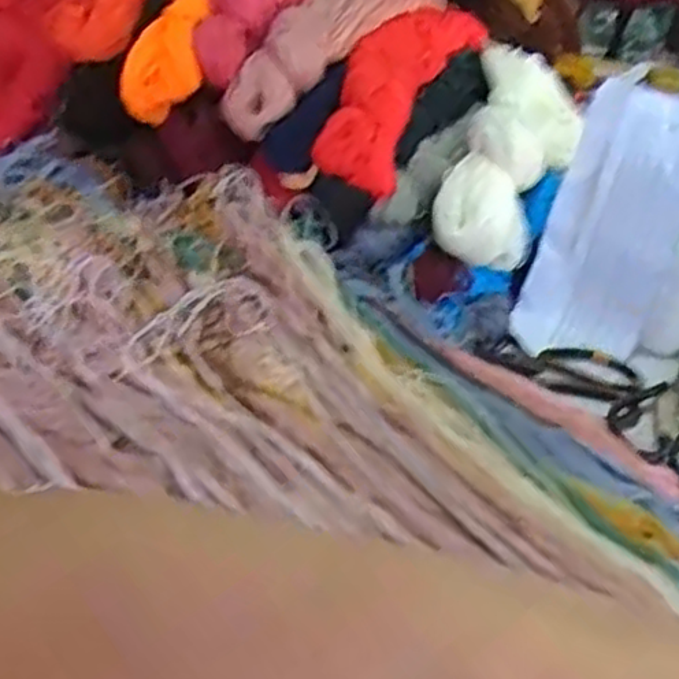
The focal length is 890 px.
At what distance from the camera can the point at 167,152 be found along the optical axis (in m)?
0.821

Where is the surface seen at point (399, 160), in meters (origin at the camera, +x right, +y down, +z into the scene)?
(0.055, -0.166, 0.816)

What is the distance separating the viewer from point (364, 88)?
0.820 m

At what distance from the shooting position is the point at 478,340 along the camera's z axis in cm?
83.3

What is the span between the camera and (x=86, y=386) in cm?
74.1

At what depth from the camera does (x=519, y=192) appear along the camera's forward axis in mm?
826

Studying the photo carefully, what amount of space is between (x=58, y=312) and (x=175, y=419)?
0.547 feet

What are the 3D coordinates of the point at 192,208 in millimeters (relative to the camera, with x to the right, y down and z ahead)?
(-137, -122, 829)

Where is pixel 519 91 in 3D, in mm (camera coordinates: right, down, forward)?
(183, -253, 883)

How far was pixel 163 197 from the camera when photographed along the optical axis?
32.77 inches

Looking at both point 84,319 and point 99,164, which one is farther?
point 99,164

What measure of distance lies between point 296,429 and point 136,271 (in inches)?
8.48

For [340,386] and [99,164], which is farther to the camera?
[99,164]

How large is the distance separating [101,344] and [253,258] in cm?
15.1

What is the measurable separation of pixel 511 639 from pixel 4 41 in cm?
80.9

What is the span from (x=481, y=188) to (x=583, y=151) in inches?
4.30

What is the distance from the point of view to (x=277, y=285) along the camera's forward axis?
0.789 metres

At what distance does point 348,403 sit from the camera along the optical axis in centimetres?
71.6

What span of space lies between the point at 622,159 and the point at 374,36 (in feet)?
0.880

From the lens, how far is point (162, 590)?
325mm

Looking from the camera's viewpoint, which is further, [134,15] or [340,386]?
[134,15]
